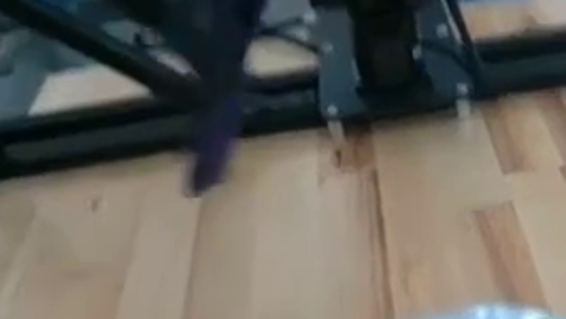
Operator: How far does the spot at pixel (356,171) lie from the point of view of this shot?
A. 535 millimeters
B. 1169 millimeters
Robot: A. 535 millimeters
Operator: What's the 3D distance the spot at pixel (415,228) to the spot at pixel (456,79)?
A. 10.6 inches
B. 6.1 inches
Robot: B. 6.1 inches
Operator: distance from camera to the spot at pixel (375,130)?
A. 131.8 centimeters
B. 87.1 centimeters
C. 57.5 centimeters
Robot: C. 57.5 centimeters
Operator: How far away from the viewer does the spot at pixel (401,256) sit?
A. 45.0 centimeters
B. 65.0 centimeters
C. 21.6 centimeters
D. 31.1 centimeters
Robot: A. 45.0 centimeters
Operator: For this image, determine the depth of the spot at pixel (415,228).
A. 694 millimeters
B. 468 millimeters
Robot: B. 468 millimeters
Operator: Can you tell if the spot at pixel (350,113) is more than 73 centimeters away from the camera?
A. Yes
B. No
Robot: B. No
